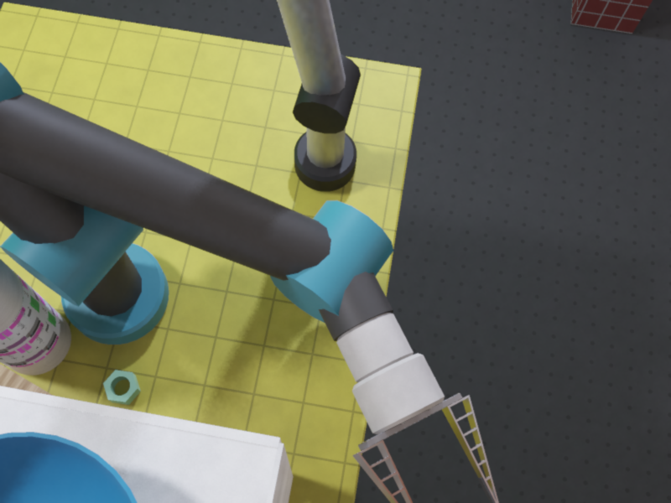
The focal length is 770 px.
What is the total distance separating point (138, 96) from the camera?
38.02 inches

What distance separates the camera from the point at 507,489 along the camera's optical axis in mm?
1530

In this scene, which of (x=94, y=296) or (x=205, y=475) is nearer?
(x=205, y=475)

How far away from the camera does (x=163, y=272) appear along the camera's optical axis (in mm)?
881

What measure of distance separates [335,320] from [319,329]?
0.14 metres

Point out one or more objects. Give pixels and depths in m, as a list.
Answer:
- nut (115,380): 0.823 m

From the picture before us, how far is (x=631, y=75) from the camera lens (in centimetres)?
189.7

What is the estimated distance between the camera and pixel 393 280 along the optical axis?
168.6cm

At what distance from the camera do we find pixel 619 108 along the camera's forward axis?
6.108ft

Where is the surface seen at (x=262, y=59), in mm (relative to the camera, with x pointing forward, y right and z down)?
(991, -95, -249)

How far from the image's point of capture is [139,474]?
54.7 centimetres

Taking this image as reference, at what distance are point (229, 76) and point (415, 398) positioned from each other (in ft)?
1.65

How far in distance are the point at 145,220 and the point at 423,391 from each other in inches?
11.44

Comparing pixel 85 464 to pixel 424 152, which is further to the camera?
pixel 424 152

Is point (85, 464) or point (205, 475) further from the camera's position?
point (205, 475)

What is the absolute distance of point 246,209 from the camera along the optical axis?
67.7 centimetres

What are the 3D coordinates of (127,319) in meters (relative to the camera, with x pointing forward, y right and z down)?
(0.824, -0.223, 0.073)

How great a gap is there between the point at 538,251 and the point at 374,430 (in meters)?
1.10
